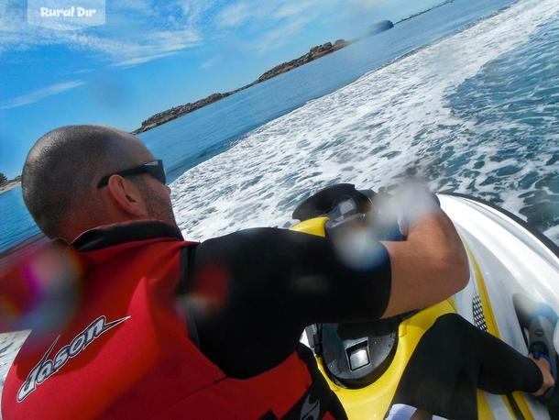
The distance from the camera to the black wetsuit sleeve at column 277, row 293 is 0.662m.
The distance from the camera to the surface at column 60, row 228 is 0.824m.
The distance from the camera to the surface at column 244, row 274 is 0.652m.
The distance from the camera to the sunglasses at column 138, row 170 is 0.887m.
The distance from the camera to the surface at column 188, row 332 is 0.621m.
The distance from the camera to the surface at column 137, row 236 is 0.710m.
